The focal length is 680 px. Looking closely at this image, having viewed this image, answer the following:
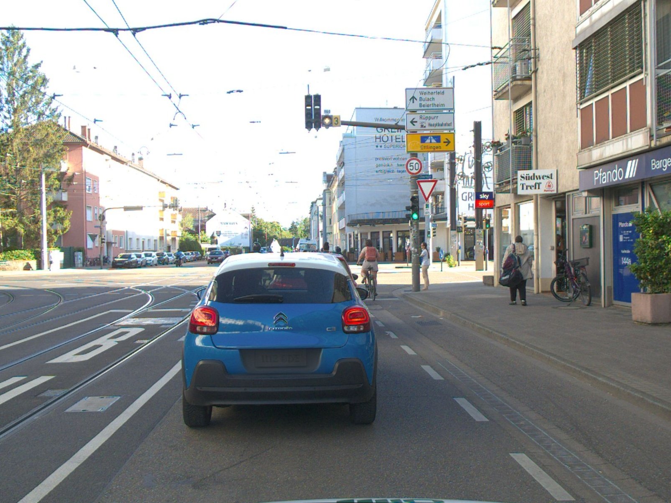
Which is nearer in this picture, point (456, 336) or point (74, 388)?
point (74, 388)

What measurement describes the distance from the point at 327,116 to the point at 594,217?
10449mm

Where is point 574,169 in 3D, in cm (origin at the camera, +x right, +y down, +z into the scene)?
(582, -190, 1634)

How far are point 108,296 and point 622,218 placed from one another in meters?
16.1

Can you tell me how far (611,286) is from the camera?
14.6 metres

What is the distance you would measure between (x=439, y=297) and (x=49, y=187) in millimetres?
59575

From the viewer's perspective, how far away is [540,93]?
61.1 ft

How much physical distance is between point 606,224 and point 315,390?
11075mm

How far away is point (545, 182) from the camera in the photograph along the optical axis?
57.4 ft

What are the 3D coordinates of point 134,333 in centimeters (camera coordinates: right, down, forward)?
(-364, 143, 1241)

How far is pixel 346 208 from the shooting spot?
74.0m

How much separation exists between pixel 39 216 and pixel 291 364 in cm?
5961

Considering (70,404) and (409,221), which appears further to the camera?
(409,221)

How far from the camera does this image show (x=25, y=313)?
1708 centimetres

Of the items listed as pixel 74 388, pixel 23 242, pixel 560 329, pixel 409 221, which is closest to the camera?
pixel 74 388

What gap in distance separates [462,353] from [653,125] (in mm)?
5237

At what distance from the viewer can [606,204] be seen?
1460cm

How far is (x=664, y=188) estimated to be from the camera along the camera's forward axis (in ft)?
40.7

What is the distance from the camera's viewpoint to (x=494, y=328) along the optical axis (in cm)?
1181

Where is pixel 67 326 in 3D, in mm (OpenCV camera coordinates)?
(-5427, 1448, 13898)

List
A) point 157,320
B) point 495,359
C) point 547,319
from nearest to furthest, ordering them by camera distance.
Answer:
point 495,359
point 547,319
point 157,320

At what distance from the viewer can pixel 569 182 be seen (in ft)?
54.7
